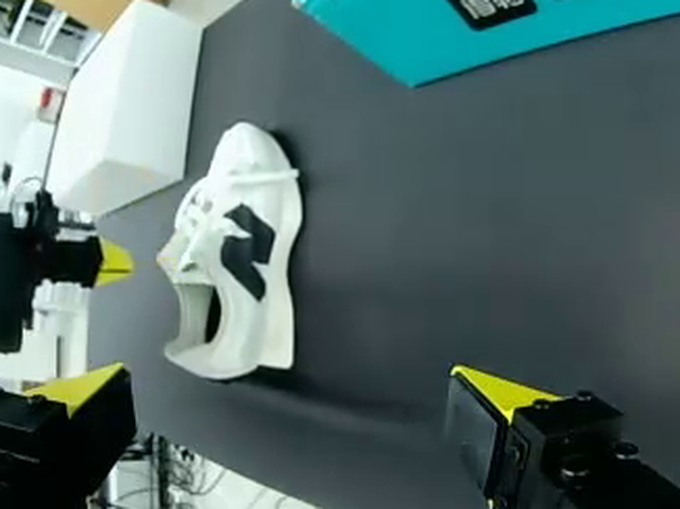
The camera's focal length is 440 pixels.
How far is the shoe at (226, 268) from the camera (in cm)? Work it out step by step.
Physical size ≈ 28.1 cm
Edges: (220, 379), (236, 125)
Size in the image = sqrt((236 - 220)^2 + (379 - 125)^2) = 255 px
Distance = focal length * physical size / size in the image = 440 * 28.1 / 255 = 48.5 cm
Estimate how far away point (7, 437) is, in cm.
6.2
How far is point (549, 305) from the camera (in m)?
0.275
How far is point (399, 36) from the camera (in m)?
0.322
